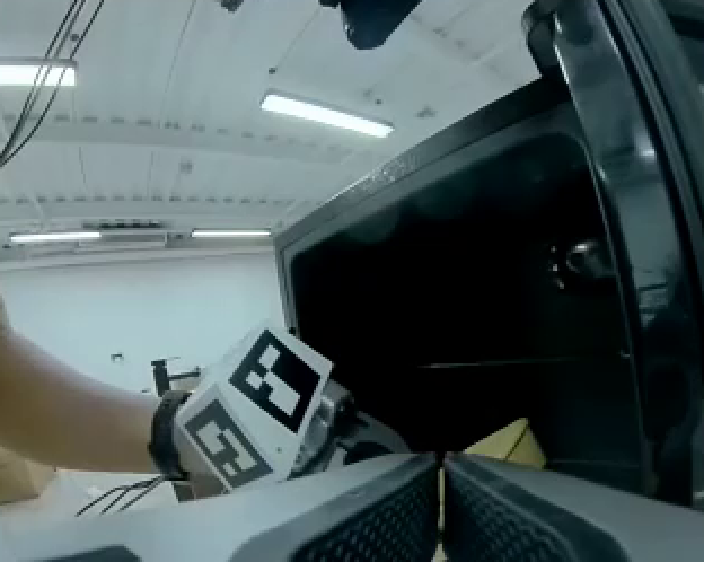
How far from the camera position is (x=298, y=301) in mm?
459

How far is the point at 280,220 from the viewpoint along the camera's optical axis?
6550mm

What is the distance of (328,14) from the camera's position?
239.7 centimetres

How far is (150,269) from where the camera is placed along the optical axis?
6527mm

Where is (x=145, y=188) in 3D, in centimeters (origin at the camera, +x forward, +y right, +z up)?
(501.3, -313.6, 135.2)

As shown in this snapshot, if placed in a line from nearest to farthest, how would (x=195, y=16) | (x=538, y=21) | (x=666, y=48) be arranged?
1. (x=666, y=48)
2. (x=538, y=21)
3. (x=195, y=16)

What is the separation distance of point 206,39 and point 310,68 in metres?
0.966

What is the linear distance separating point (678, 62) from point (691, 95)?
0.050 feet

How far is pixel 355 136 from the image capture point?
4.488 metres

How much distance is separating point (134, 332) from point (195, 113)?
447.3 cm

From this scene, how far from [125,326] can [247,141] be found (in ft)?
14.220

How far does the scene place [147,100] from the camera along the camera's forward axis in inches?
123.93

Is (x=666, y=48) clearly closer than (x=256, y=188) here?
Yes

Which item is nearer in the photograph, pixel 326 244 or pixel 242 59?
pixel 326 244

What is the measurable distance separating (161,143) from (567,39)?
4.406 metres

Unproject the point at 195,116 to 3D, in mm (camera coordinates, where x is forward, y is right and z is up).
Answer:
(3570, -1753, 1742)

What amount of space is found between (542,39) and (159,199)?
6365 millimetres

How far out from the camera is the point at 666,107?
84 millimetres

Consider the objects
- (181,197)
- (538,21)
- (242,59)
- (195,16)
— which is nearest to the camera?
(538,21)

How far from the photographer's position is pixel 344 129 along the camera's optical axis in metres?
4.275

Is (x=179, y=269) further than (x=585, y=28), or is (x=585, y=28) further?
(x=179, y=269)

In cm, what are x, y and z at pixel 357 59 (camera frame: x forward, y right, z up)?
(295.3, -3.3, 205.1)

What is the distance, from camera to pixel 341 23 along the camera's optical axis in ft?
8.208
